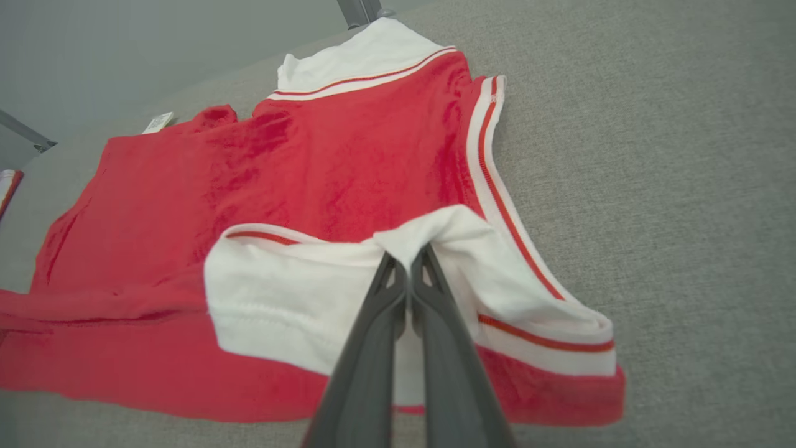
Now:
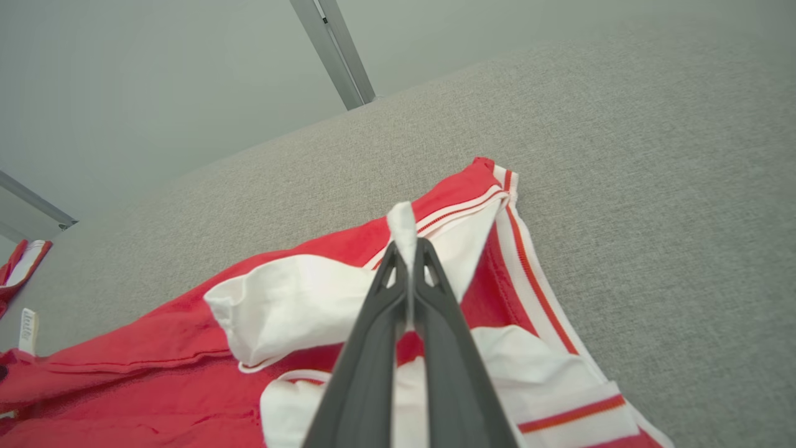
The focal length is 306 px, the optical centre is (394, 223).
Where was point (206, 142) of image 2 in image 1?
[184, 58]
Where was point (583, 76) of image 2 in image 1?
[652, 11]
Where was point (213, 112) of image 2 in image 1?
[190, 21]
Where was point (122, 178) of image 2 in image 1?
[95, 97]
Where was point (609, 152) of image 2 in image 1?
[678, 121]
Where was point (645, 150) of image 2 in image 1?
[722, 124]
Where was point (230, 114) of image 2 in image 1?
[210, 24]
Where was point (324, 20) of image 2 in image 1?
out of view
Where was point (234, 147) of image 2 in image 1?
[217, 65]
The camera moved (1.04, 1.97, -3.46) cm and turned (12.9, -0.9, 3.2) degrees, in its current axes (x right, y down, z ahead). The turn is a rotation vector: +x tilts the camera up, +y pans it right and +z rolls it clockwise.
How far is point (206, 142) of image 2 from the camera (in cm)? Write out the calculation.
Same point in image 1: (184, 58)
Lens distortion: small
With the camera's turn undone = (184, 58) rotated by (-12.9, 0.9, -3.2) degrees = (202, 150)
Shift in y = 150 - 142 = 8 px, too small to triangulate
Depth by eye: about 62.4 cm
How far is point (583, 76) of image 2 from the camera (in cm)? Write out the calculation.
Same point in image 1: (652, 11)
Lens distortion: too large to triangulate
Depth by eye: about 25.7 cm
